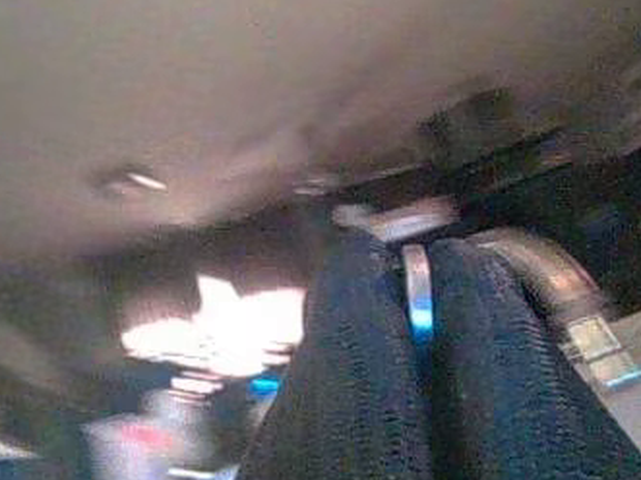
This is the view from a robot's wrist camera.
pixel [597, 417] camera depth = 66 millimetres
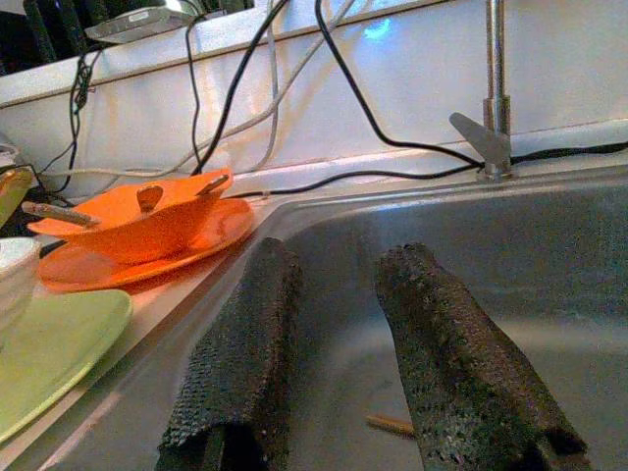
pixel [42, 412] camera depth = 191 millimetres
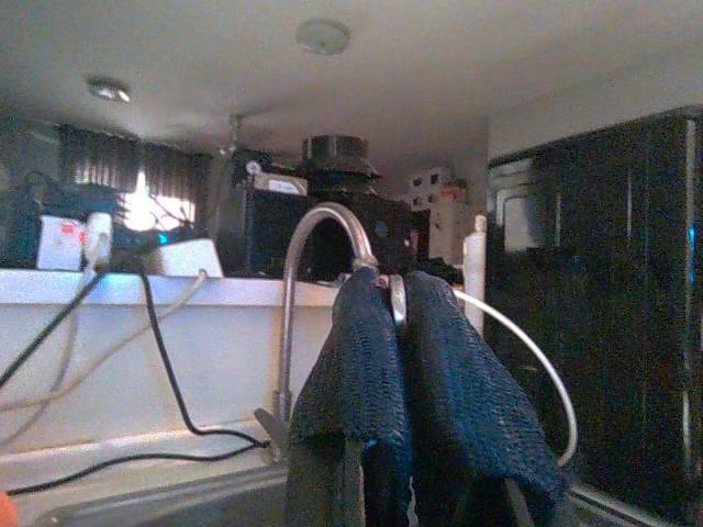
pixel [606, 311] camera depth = 540 millimetres
